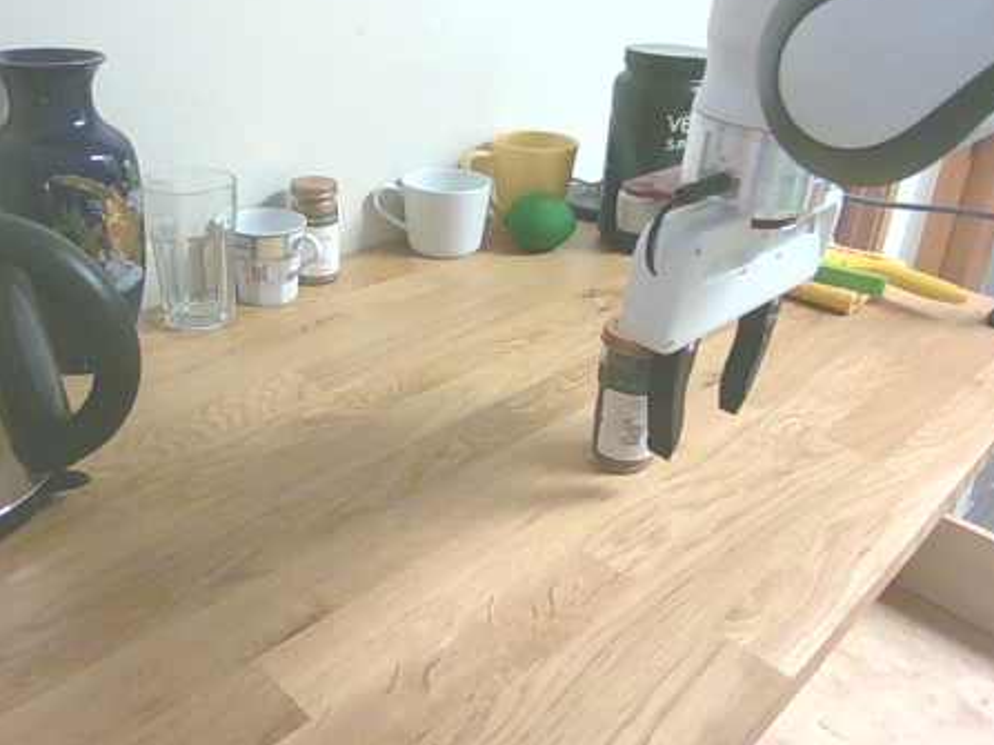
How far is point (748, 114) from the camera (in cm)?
48.5
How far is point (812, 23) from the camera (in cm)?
36.4
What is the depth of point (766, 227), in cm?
52.1
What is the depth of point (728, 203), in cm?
51.5
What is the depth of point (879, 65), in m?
0.349
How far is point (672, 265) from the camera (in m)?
0.485
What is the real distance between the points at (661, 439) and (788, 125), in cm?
26.4
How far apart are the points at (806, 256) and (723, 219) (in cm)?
13.3
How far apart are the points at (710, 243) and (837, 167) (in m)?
0.115
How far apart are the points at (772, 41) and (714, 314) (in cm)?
19.1
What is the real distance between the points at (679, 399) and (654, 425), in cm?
3.7
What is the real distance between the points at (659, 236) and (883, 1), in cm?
16.8
